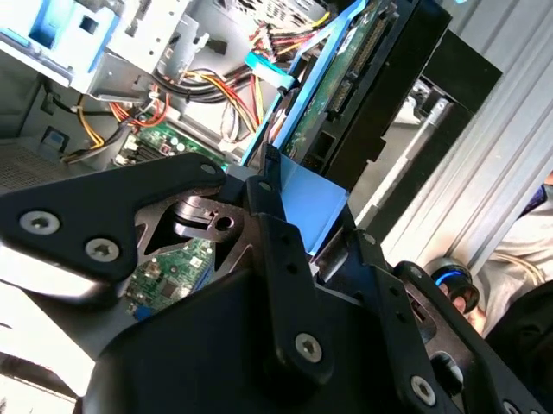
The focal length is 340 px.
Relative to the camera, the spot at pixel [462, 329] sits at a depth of 100mm.
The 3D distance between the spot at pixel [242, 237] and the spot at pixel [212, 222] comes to 15mm.
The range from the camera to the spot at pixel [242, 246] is 97mm.
